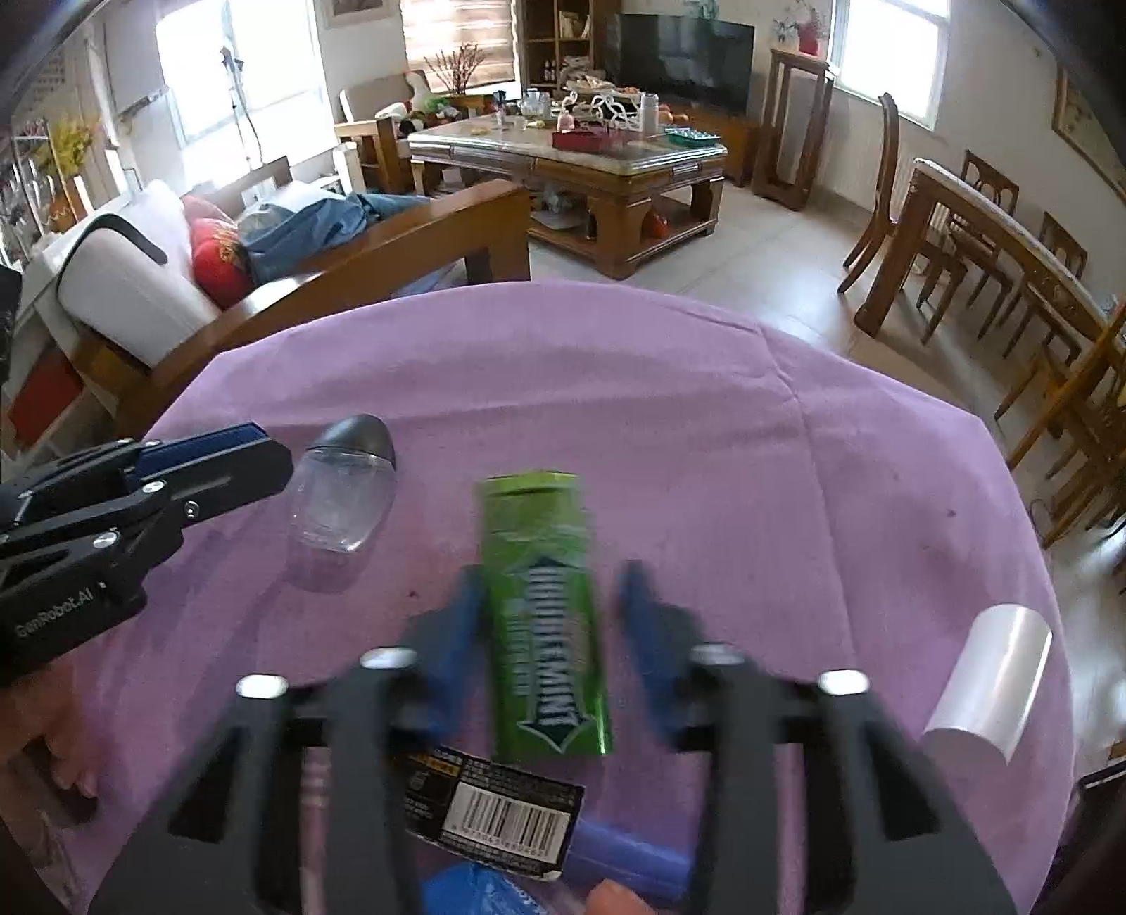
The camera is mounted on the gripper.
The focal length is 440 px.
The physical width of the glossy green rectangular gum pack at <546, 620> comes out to 2.7 cm.
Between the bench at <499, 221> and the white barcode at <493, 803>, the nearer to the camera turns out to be the white barcode.
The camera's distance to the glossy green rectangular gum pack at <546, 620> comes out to 10.0 cm.
